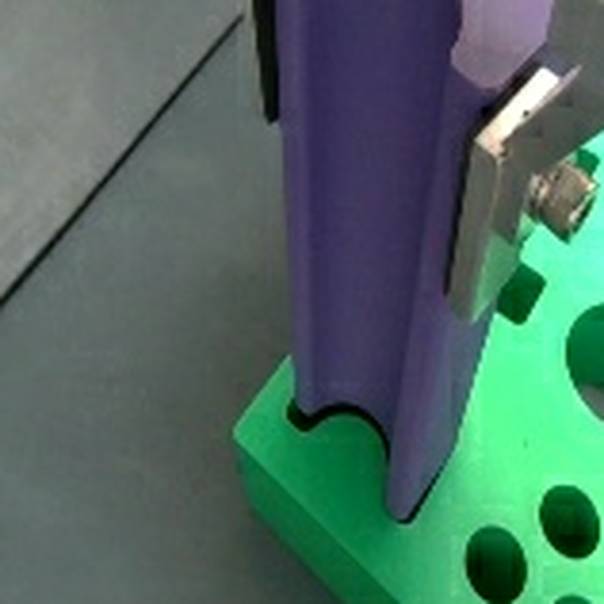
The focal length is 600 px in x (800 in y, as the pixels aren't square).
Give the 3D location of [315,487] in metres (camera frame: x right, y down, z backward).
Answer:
(0.005, 0.052, -0.224)

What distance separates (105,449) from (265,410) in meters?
0.102

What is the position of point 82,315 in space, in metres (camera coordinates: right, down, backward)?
(-0.122, 0.006, -0.343)

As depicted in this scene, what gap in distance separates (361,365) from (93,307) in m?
0.186

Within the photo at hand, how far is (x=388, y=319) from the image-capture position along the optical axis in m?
0.200

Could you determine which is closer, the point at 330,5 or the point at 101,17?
the point at 330,5

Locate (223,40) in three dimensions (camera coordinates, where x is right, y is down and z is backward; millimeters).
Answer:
(-60, -153, -468)

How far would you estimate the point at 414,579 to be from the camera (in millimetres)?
205

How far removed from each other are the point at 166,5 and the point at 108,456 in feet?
0.850

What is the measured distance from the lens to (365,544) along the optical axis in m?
0.212

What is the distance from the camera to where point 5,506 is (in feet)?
0.952

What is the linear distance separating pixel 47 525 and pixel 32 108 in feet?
0.635

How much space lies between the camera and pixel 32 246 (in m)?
0.359

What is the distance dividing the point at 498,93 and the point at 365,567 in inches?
5.54

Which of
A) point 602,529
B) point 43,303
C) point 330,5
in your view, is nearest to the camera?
point 330,5

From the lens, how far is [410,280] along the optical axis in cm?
18.4

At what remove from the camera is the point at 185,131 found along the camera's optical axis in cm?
41.6

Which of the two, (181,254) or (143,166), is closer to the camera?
(181,254)

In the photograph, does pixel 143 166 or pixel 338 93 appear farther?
pixel 143 166

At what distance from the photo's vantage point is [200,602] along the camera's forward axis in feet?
0.852

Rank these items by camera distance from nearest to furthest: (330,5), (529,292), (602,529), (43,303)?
(330,5) < (602,529) < (529,292) < (43,303)

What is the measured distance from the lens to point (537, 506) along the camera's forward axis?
0.723 ft

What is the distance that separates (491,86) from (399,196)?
61 mm
